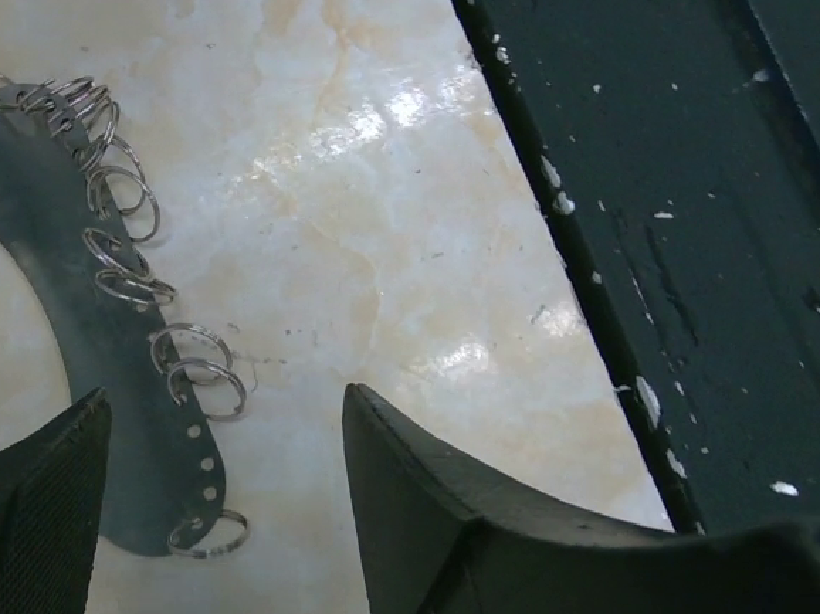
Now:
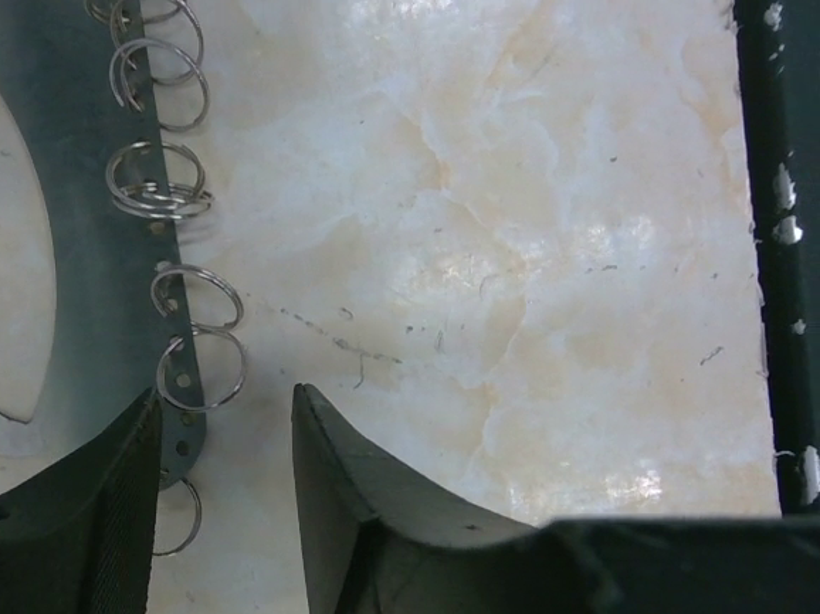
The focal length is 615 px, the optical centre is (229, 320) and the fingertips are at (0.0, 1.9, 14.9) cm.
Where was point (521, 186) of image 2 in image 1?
[352, 202]
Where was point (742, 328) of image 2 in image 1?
[554, 286]
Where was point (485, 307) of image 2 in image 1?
[346, 303]
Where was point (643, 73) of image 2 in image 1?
[422, 106]
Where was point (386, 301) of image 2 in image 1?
[264, 312]
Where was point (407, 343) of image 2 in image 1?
[289, 345]
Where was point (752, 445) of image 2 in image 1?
[594, 385]
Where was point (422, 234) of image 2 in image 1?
[283, 253]
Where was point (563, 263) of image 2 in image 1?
[400, 257]
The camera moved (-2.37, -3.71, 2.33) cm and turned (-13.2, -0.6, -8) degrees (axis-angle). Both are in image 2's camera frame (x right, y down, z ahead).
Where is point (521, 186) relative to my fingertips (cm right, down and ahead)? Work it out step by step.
Same point in image 1: (352, 202)
Lens distortion: small
Corrected for the turn = (352, 202) rotated by (13.2, 0.6, 8) degrees = (395, 66)
Parallax in x = 395 - 521 = -126 px
Pixels from centre = 395 - 229 = 166 px
Depth = (focal length × move right - pixels from centre × move ahead) / parallax = (615 × (-2.37) - 166 × 2.33) / (-126) = (-1457.55 - 386.78) / (-126) = -1844.33 / (-126) = 14.6 cm
Right of the camera = (x - centre x) × depth / focal length = (521 - 229) × 14.6 / 615 = 6.9 cm
Down from the camera = (y - centre y) × depth / focal length = (186 - 320) × 14.6 / 615 = -3.2 cm
From the fingertips = (right, down, depth) - fingertips = (6.9, -3.2, 14.6) - (0.0, 1.9, 14.9) = (6.9, -5.1, -0.3) cm
Would the fingertips close on that exact spot? no
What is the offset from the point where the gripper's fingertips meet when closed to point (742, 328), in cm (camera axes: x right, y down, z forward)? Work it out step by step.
Same point in image 1: (554, 286)
Lens distortion: small
Corrected for the turn = (554, 286) rotated by (13.2, 0.6, 8) degrees = (585, 188)
Parallax in x = 585 - 742 = -157 px
Pixels from centre = 585 - 229 = 356 px
Depth = (focal length × move right - pixels from centre × move ahead) / parallax = (615 × (-2.37) - 356 × 2.33) / (-157) = (-1457.55 - 829.48) / (-157) = -2287.03 / (-157) = 14.6 cm
Right of the camera ≈ 12.4 cm
Down from the camera ≈ 0.2 cm
From the fingertips = (right, down, depth) - fingertips = (12.4, 0.2, 14.6) - (0.0, 1.9, 14.9) = (12.4, -1.7, -0.3) cm
Would the fingertips close on that exact spot? no
